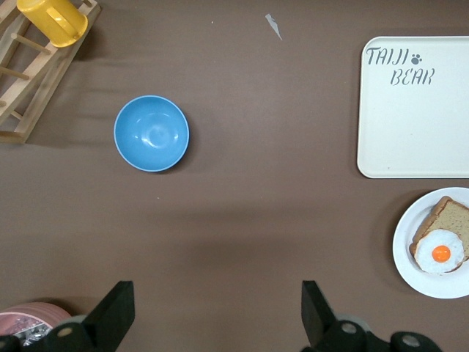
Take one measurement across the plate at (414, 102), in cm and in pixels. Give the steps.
Real span ≈ 26.8 cm
Edges: (412, 37), (412, 177)
Span in the image = 177 - 37 = 140 px
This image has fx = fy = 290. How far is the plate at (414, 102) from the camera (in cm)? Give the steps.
Depth = focal length × real span / span in the image = 290 × 26.8 / 140 = 55.5 cm
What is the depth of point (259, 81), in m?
0.545
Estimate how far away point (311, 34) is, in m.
0.535
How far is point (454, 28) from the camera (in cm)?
53.1
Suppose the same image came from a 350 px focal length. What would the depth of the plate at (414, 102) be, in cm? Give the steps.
Depth = focal length × real span / span in the image = 350 × 26.8 / 140 = 67.0 cm
